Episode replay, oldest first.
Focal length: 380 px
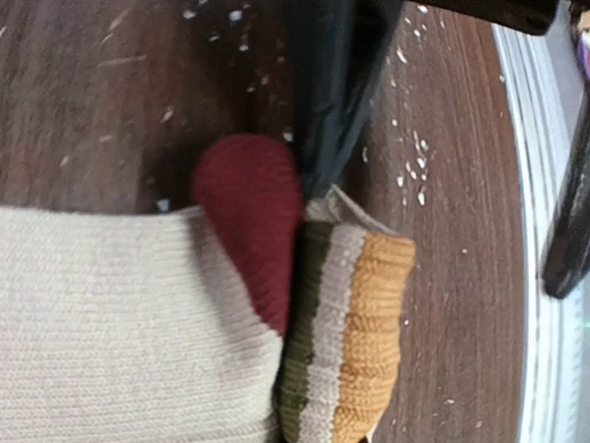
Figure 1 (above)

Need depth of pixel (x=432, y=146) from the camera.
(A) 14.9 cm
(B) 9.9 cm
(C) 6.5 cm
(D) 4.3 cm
(A)
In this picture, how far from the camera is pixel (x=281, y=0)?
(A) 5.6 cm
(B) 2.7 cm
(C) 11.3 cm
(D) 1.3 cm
(C)
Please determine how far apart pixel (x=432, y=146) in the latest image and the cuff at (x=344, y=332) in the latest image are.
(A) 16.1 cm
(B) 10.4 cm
(B)
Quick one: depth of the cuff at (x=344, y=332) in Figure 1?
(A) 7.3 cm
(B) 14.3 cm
(A)
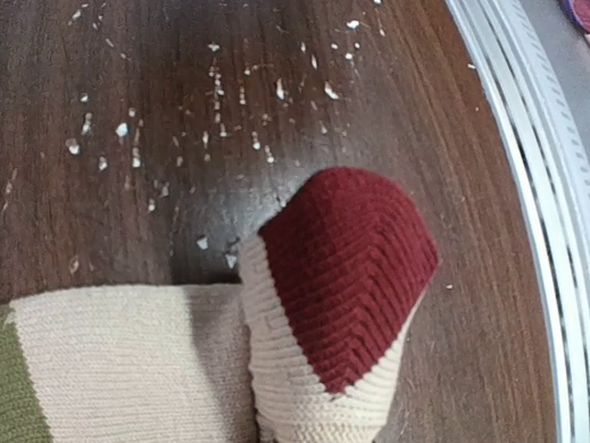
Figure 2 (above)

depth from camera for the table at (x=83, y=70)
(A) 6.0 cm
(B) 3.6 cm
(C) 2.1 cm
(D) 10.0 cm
(D)
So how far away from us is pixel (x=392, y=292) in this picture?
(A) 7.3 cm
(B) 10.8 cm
(A)
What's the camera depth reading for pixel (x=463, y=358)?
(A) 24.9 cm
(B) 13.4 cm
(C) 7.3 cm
(B)
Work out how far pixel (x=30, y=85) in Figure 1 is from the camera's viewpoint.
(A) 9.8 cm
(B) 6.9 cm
(B)
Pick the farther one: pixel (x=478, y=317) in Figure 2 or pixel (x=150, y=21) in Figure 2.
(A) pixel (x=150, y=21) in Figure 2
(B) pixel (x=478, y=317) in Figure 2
(B)
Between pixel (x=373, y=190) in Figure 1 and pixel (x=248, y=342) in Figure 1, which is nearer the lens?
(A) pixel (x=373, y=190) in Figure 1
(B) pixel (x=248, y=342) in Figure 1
(B)
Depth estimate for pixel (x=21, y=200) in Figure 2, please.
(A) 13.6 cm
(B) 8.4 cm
(B)
